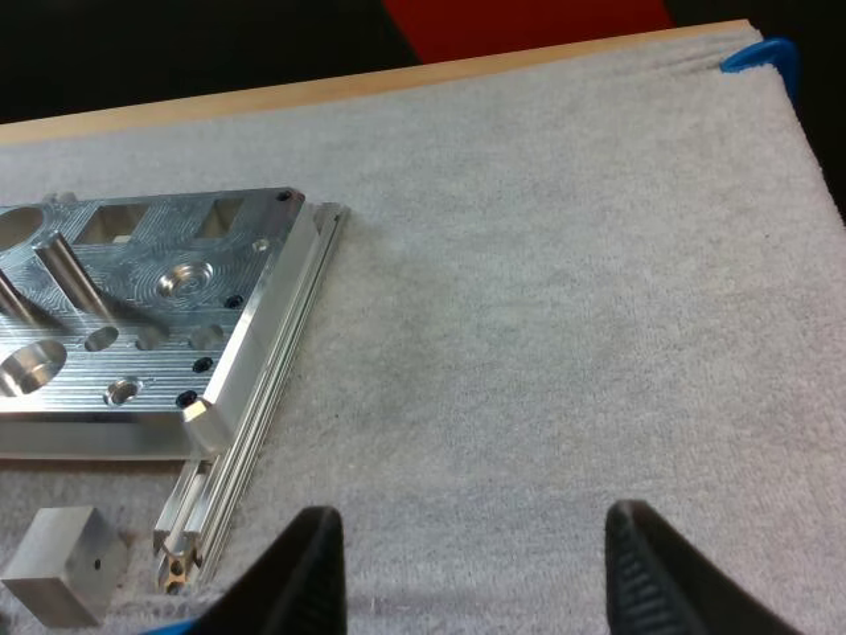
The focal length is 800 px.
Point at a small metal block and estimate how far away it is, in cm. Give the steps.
Position in the image: (60, 561)
Opposite edges: (23, 540), (112, 591)
Size in the image = √((112 - 23)² + (591 - 540)²) = 103 px
Actual size ≈ 4.7 cm
Depth = focal length · actual size / size in the image = 800 · 4.7 / 103 = 36.5 cm
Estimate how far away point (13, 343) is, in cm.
44.8
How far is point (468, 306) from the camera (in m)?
0.48
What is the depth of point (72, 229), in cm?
52.2
